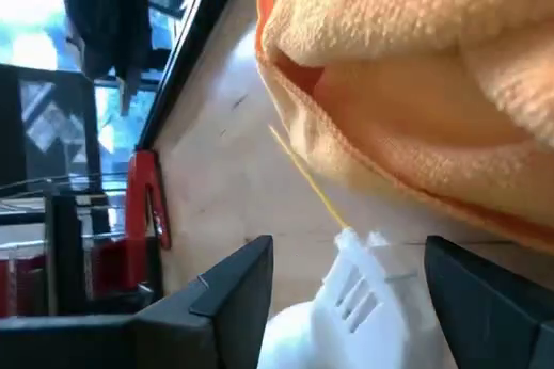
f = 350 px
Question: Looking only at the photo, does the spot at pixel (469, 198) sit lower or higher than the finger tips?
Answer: In the photo, the spot at pixel (469, 198) appears higher than the finger tips.

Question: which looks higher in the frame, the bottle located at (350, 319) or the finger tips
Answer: In the frame, the finger tips appear higher than the bottle located at (350, 319).

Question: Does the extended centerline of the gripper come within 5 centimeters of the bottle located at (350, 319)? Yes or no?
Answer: yes

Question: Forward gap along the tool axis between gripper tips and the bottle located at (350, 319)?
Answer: 7 millimeters or so.

